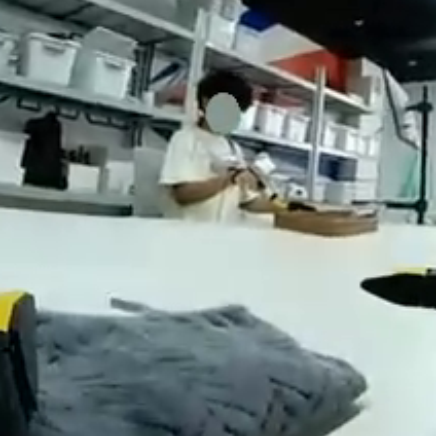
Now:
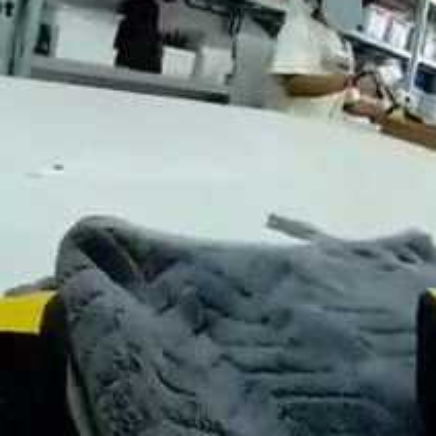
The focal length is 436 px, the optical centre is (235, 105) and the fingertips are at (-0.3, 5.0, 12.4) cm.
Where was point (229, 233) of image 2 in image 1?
[82, 309]
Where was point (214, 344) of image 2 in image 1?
[61, 370]
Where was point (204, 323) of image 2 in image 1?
[55, 357]
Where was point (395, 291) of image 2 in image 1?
[201, 343]
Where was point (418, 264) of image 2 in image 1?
[227, 327]
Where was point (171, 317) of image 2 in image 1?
[41, 351]
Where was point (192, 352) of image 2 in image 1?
[48, 374]
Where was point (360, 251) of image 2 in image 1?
[178, 319]
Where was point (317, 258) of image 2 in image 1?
[138, 322]
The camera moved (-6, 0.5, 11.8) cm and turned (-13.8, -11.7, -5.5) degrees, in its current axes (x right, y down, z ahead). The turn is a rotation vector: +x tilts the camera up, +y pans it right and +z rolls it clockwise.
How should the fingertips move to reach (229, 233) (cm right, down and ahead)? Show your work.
Same point in image 1: (82, 309)
Lens distortion: too large to triangulate
Depth by eye ≈ 32.9 cm
Right of the camera ≈ -0.5 cm
Down from the camera ≈ 10.0 cm
From the fingertips = (right, down, depth) - fingertips = (-0.5, 10.0, 32.9) - (-0.3, 5.0, 12.4) = (-0.2, 5.0, 20.5) cm
Would the fingertips close on that exact spot? no
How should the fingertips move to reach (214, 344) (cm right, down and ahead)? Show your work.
Same point in image 1: (61, 370)
Lens distortion: too large to triangulate
Depth by eye ≈ 14.2 cm
Right of the camera ≈ -0.8 cm
Down from the camera ≈ 8.8 cm
From the fingertips = (right, down, depth) - fingertips = (-0.8, 8.8, 14.2) - (-0.3, 5.0, 12.4) = (-0.5, 3.8, 1.8) cm
Would the fingertips close on that exact spot? no
